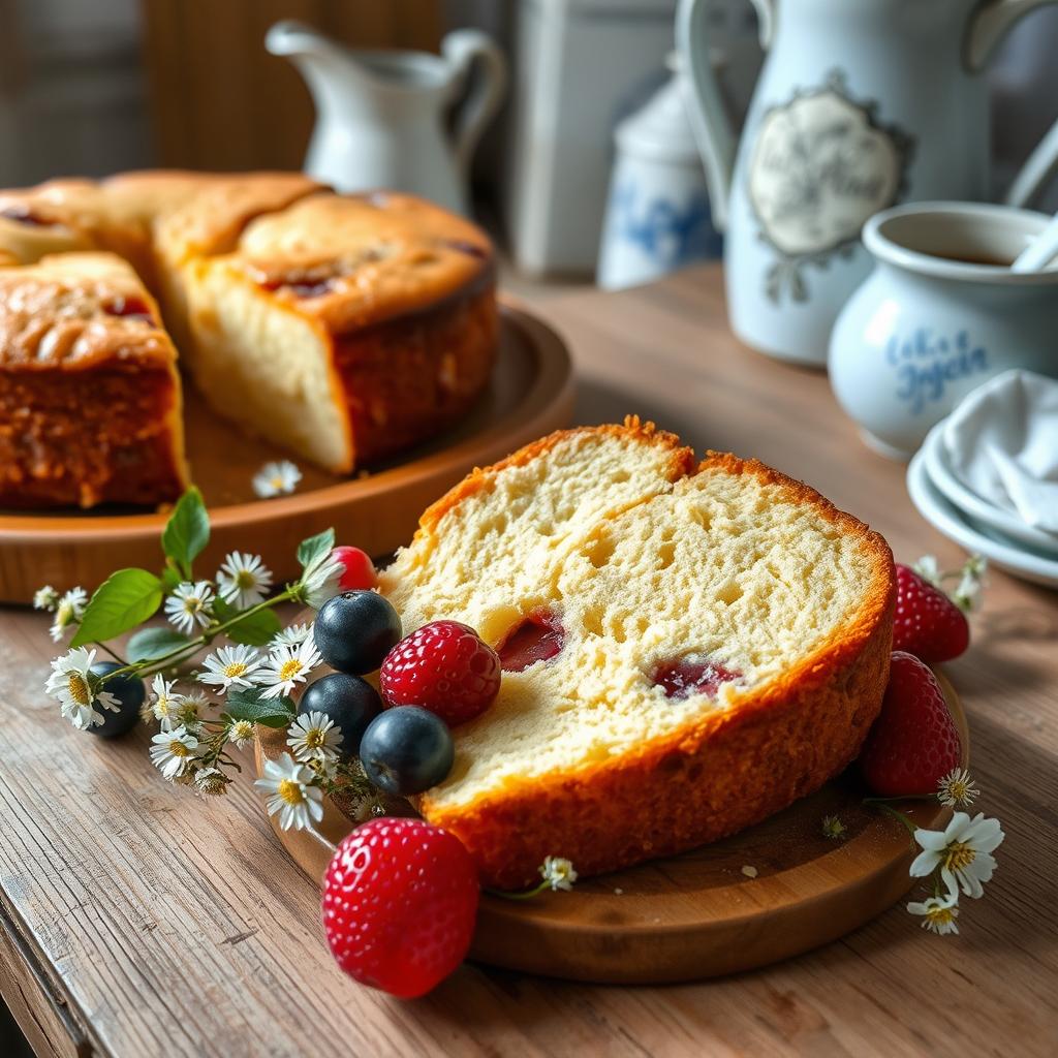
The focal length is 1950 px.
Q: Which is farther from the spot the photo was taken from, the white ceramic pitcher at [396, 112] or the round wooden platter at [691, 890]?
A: The white ceramic pitcher is deeper.
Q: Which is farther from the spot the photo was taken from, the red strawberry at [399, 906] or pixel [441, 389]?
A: Pixel [441, 389] is deeper.
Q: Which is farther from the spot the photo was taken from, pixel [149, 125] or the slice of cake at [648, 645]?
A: Pixel [149, 125] is deeper.
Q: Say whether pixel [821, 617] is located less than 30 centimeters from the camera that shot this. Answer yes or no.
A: No.
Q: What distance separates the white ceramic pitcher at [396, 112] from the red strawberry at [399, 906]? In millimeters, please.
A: About 639 millimeters.
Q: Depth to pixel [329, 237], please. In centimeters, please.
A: About 69.6 centimeters.
